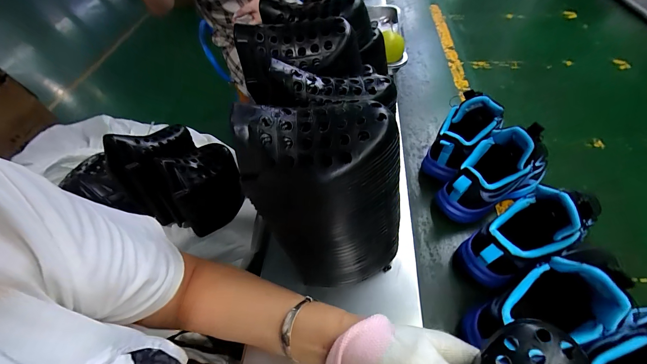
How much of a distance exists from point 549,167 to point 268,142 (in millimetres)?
525

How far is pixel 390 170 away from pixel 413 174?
1.045ft

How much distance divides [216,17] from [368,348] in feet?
3.732

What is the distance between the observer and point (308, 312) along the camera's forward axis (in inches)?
9.79

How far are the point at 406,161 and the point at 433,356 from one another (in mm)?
423

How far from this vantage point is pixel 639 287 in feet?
1.338

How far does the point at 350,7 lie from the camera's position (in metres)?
0.396

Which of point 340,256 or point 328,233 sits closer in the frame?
point 328,233

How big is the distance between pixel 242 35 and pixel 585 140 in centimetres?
69.1

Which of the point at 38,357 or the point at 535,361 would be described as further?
the point at 535,361

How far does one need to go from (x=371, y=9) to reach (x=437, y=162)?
634mm

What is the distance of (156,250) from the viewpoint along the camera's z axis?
0.817ft

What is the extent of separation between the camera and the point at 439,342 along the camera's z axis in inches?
8.39

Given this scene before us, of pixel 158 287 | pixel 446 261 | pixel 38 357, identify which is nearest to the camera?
pixel 38 357

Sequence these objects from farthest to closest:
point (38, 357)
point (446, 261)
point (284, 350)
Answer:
point (446, 261) > point (284, 350) > point (38, 357)

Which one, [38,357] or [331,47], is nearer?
[38,357]

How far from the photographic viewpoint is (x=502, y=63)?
75.4 cm

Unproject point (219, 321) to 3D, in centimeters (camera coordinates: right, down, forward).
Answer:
(-10.4, 14.1, 27.4)

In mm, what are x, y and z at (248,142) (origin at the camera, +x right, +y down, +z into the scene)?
(-64, -34, 234)

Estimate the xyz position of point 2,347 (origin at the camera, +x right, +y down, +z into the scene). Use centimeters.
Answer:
(-15.4, 7.9, 13.1)

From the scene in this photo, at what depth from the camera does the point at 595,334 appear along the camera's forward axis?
282 mm

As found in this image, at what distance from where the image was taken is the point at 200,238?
1.514 ft

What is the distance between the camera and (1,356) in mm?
128
